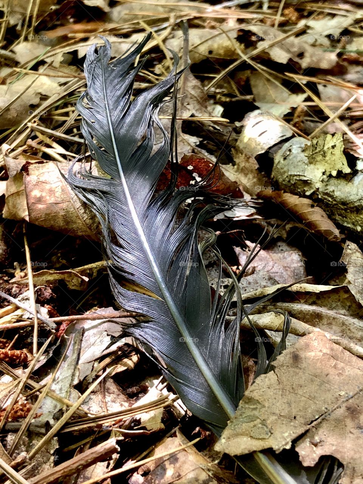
Prompt: Which is farther from the spot the photo was taken from, the feather quill shaft @ (x=165, y=291) or the surface at (x=269, y=141)? Reply in plain English.
Response: Of the feather quill shaft @ (x=165, y=291) and the surface at (x=269, y=141), the more distant from the viewpoint is the surface at (x=269, y=141).

Prompt: Depth estimate for the decaying leaf with holes @ (x=46, y=199), please. In millimetres, please. No need to be exact. Reply in plain English.
Response: The image puts the decaying leaf with holes @ (x=46, y=199) at a depth of 186mm.

Prompt: Find out if the small stick @ (x=31, y=290) is farther than 100mm from the camera
Yes or no?
Response: Yes

Prompt: How far off is the feather quill shaft @ (x=165, y=291) from the small stick @ (x=31, y=290)? In millimetres, please. No need to be exact. Reply in plain English.
Response: The segment joining the small stick @ (x=31, y=290) and the feather quill shaft @ (x=165, y=291) has a length of 49mm.

Prompt: How far from the camera would you say the surface at (x=218, y=98) is? In millimetres, please. No need to be exact. Reply in plain English.
Response: Seen from the camera, the surface at (x=218, y=98) lies at a depth of 239mm.

Prompt: How far is it from the surface at (x=218, y=98) over to the decaying leaf with holes @ (x=46, y=199)? In millimetres, please. No need to be exact. Reply in plain English.
Response: The surface at (x=218, y=98) and the decaying leaf with holes @ (x=46, y=199) sit about 101mm from each other.

